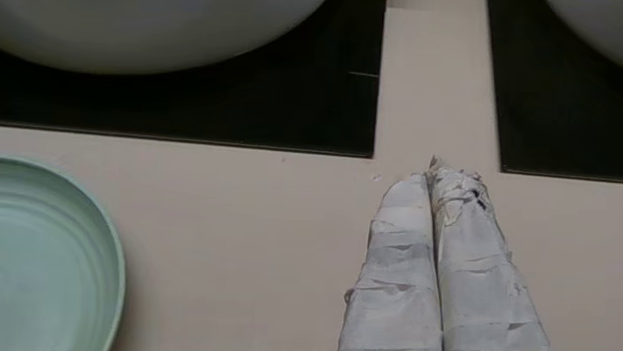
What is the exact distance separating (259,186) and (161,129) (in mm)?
82

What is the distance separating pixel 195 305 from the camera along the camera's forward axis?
317 millimetres

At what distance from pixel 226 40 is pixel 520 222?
22.3 cm

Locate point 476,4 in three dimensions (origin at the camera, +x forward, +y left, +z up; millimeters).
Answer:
(459, -135, 139)

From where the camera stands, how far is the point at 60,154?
386mm

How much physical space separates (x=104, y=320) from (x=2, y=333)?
52 mm

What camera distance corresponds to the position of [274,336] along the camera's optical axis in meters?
0.303

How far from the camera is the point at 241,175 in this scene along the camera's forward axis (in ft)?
1.210

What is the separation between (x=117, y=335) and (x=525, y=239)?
23.9cm

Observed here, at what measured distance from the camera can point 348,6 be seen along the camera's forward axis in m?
0.456

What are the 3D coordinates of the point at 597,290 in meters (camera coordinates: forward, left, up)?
(0.308, -0.167, -0.067)

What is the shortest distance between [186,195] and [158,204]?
17 millimetres

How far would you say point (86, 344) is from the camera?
0.302m

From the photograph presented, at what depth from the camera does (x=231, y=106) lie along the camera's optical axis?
0.402m

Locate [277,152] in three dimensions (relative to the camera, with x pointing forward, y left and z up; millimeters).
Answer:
(379, 21, 15)

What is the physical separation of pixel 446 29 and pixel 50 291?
327 millimetres

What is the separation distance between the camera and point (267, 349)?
0.299 m

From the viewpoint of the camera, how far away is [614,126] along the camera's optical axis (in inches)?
14.89

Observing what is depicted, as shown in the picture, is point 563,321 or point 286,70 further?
point 286,70
